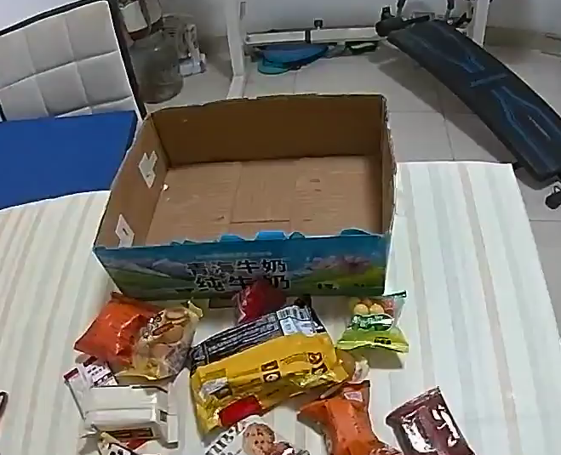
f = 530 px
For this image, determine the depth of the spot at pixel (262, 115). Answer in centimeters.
72.6
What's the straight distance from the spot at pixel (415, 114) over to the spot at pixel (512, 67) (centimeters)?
61.7
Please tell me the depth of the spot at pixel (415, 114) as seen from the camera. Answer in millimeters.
1972
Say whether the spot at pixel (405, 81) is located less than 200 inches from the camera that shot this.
yes
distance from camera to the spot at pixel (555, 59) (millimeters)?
2191
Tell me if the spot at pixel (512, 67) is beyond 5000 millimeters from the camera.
no
